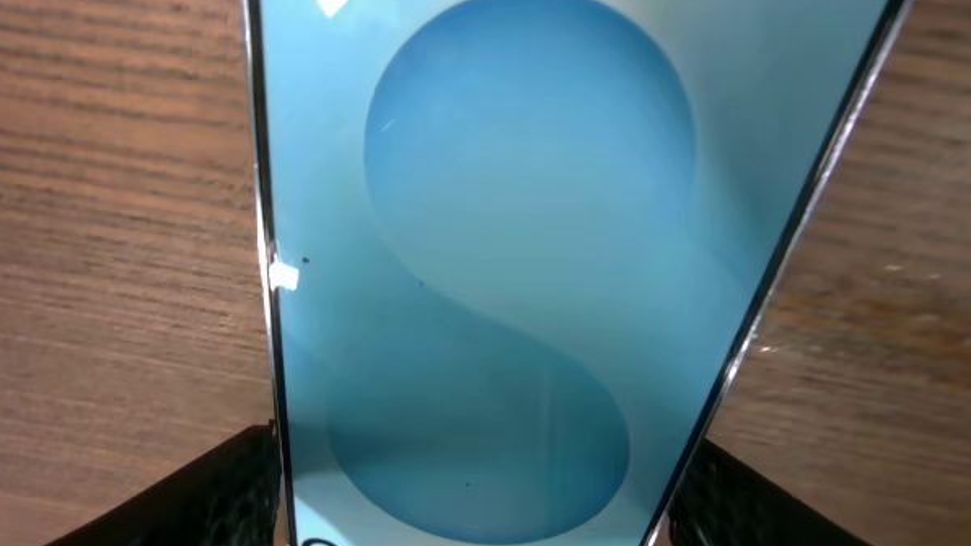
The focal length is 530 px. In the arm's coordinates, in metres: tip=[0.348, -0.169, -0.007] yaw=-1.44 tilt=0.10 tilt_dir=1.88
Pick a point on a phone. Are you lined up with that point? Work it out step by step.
Phone: pixel (549, 140)
Going straight down, the gripper lands at: (475, 457)
Gap right in the picture ≈ 0.010 m
Gap up in the picture ≈ 0.058 m
Picture right, in the arm's axes = (cos(yaw), sin(yaw)) = (cos(-1.44), sin(-1.44)) = (0.130, -0.991)
Picture up, in the arm's axes = (-sin(yaw), cos(yaw)) = (0.991, 0.130)
Move = gap right × picture right + gap up × picture up = 0.010 × (0.130, -0.991) + 0.058 × (0.991, 0.130) = (0.059, -0.002) m
New position = tip + move = (0.348, -0.169) + (0.059, -0.002) = (0.407, -0.171) m
Length of the move = √(0.059² + (-0.002)²) = 0.059 m
Lined up (within 0.02 m)? 0.059 ≥ 0.02, so no
